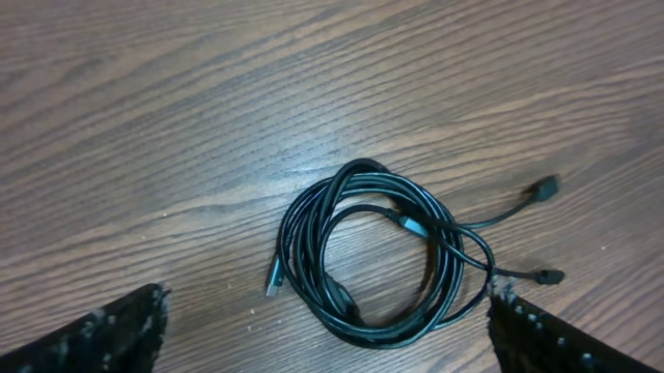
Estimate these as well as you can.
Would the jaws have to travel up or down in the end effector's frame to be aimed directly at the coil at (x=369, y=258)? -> down
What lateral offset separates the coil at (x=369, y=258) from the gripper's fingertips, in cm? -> right: 2.8
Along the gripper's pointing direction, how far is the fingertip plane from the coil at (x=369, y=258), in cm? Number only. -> 12.7
